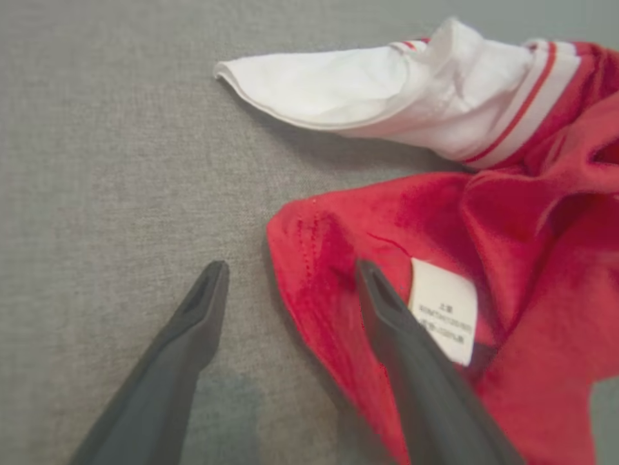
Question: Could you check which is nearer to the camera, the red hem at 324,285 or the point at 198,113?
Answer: The red hem at 324,285.

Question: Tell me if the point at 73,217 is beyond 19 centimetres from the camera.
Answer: No.

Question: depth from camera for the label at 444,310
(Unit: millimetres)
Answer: 109 millimetres.

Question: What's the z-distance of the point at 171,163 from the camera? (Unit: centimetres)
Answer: 11.9 centimetres.

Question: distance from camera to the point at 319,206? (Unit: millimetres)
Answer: 111 millimetres.

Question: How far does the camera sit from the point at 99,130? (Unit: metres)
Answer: 0.116 metres.

